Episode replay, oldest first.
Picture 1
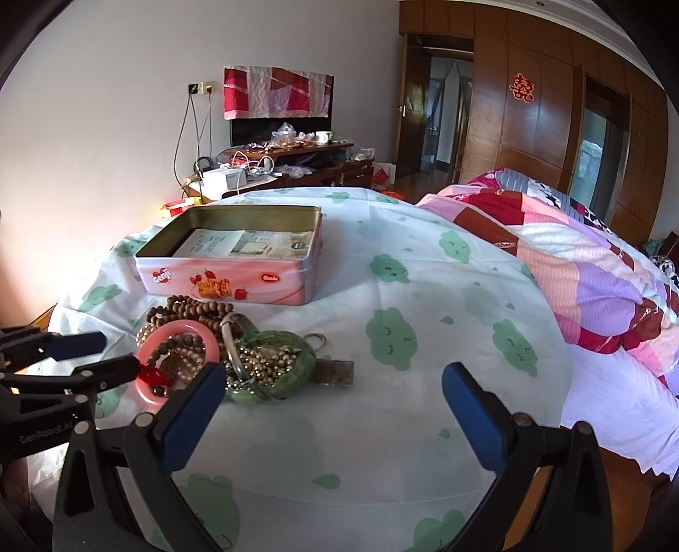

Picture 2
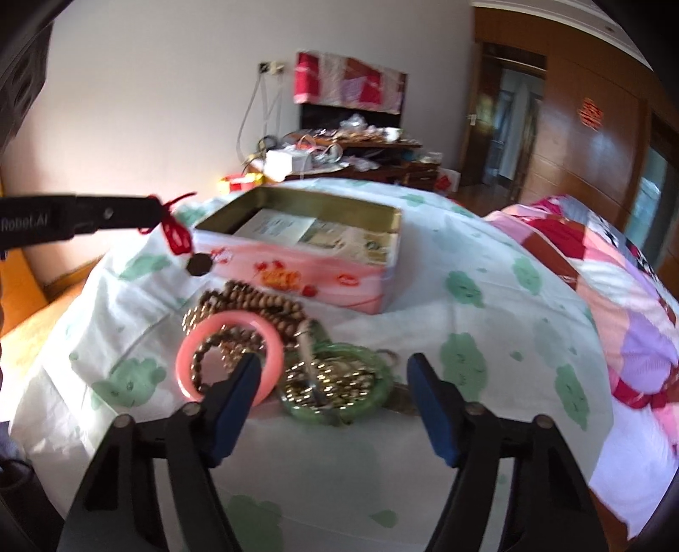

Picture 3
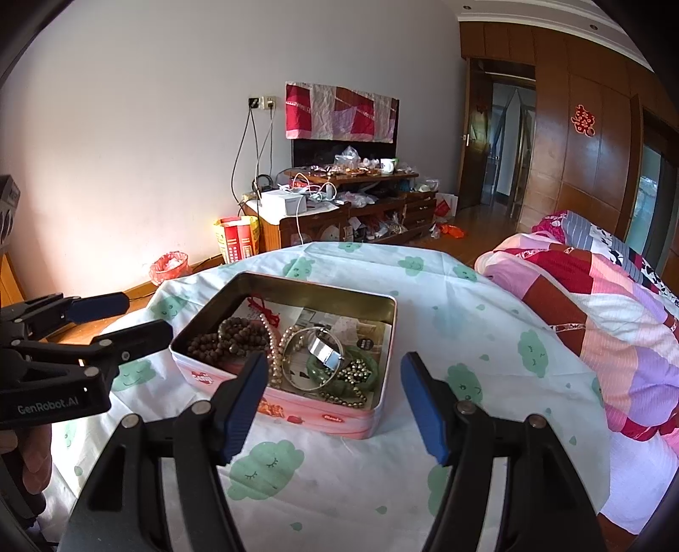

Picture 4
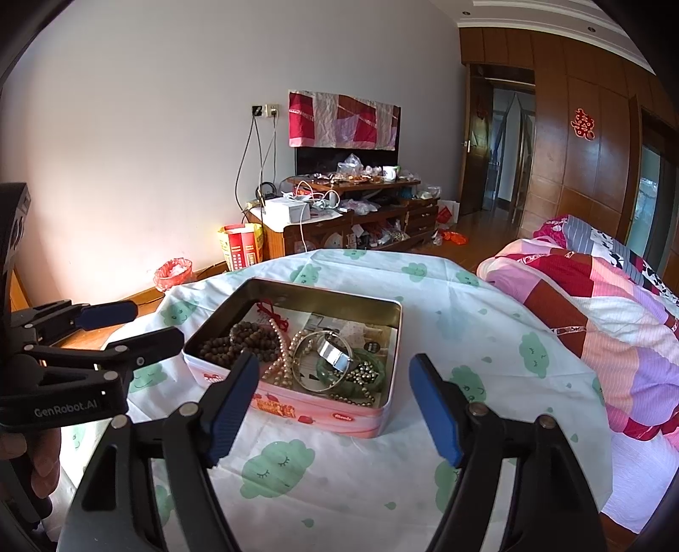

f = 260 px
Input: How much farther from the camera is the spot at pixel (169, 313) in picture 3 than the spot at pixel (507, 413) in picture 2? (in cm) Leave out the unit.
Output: 15.3
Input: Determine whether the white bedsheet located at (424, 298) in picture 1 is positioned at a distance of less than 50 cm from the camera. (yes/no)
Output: Yes.
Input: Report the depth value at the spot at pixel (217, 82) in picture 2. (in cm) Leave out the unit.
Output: 99.6
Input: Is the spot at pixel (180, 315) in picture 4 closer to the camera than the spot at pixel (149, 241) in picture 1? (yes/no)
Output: No.
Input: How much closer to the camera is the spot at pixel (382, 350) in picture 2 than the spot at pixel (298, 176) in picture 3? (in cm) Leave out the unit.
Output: 125.1
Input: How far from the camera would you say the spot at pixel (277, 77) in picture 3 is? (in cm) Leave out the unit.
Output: 116.0
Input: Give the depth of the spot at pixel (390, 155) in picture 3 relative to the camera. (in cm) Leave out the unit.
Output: 178.3
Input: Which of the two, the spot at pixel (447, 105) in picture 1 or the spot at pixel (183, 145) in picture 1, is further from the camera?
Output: spot at pixel (447, 105) in picture 1
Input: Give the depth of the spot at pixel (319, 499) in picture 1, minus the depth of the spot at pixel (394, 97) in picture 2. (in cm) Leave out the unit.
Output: -140.5
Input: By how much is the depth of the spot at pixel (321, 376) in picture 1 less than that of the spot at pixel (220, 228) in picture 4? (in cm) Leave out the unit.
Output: 128.9
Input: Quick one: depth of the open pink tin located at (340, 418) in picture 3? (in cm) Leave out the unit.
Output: 17.4
